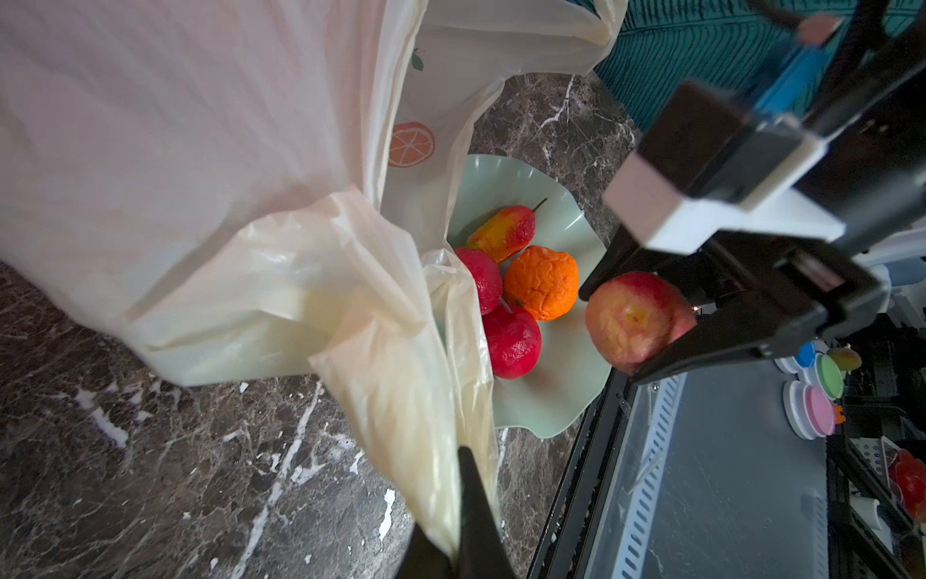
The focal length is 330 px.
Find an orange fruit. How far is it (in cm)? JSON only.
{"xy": [541, 278], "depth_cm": 28.7}
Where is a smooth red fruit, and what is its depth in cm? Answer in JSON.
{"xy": [512, 330], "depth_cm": 26.5}
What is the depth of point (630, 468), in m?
0.35
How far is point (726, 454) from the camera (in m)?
0.44
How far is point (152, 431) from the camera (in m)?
0.20
